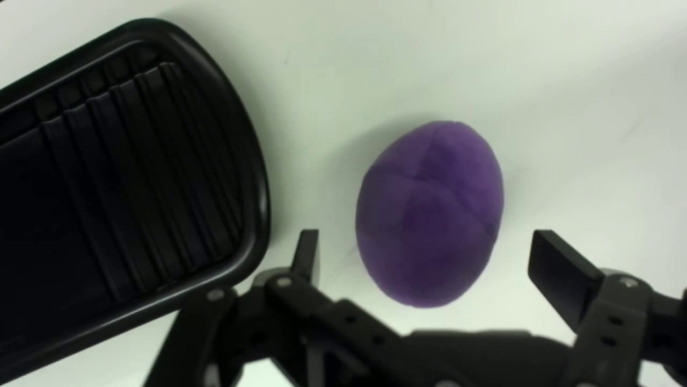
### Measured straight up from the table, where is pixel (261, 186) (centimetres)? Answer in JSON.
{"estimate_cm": 2.7}

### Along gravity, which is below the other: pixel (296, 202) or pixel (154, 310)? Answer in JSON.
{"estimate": "pixel (296, 202)"}

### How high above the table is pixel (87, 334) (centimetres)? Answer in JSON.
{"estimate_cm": 2.5}

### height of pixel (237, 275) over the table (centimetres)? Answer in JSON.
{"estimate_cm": 2.5}

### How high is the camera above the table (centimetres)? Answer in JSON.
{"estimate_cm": 23.1}

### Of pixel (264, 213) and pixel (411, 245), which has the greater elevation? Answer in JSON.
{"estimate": "pixel (411, 245)"}

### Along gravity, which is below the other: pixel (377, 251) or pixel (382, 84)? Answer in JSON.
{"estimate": "pixel (382, 84)"}

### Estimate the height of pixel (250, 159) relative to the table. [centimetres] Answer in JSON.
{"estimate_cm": 2.8}

